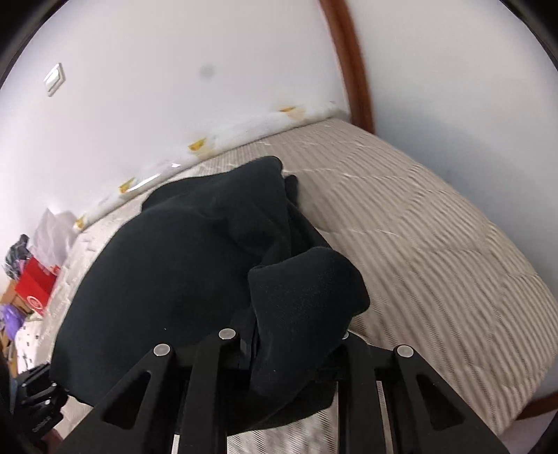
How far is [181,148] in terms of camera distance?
1.618 ft

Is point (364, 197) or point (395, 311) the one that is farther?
point (364, 197)

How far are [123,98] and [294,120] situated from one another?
1.534 ft

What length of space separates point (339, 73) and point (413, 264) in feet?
1.827

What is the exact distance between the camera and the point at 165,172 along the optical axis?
470 millimetres

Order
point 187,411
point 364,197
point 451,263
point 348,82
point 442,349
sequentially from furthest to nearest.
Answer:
point 348,82 > point 364,197 > point 451,263 > point 442,349 > point 187,411

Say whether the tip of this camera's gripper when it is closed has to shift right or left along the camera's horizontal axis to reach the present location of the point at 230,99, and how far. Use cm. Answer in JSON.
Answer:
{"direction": "left", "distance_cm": 13.6}

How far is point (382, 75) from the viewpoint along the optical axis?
35.7 centimetres

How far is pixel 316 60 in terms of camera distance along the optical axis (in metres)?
0.418

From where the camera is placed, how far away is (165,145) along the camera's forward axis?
477mm

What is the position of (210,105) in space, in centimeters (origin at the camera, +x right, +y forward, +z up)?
(-18.5, 44.9, 33.6)

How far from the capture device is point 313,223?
0.232 metres

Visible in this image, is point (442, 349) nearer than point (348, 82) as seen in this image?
Yes

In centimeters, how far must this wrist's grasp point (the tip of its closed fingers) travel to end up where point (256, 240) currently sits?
4.2

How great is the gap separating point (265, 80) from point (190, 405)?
0.596 m

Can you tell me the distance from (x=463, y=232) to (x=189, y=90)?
1.990 ft

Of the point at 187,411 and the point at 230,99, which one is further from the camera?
the point at 230,99

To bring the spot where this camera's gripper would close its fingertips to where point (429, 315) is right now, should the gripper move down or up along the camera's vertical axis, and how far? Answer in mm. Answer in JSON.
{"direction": "down", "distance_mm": 23}

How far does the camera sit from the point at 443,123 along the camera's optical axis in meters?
0.278

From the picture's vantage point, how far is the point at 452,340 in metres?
0.108

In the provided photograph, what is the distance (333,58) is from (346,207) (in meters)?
0.489

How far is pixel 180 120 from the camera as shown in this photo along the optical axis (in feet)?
1.477

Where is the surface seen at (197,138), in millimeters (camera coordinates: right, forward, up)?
(-228, 493, 262)

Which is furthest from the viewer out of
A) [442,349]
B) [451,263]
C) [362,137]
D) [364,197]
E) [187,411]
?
[362,137]

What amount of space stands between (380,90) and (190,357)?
0.595m

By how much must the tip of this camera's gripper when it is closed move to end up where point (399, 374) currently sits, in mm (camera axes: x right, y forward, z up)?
(39, -74, -10)

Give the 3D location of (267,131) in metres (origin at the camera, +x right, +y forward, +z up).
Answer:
(-0.039, 0.468, 0.254)
